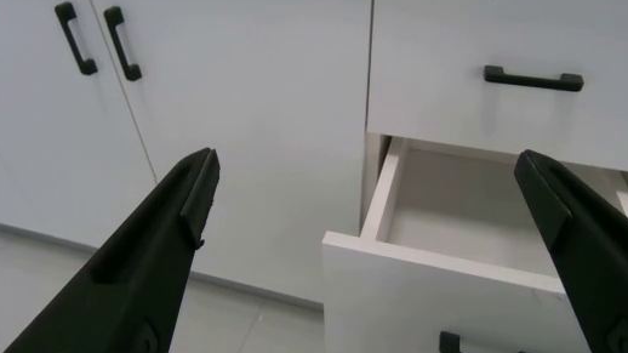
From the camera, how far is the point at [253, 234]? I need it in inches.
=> Roughly 29.4 inches from the viewpoint.
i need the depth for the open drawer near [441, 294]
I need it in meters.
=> Roughly 0.378 meters from the viewpoint.
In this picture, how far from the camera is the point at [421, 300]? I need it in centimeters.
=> Depth: 39.5 centimeters.
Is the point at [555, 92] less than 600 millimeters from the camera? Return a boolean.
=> true
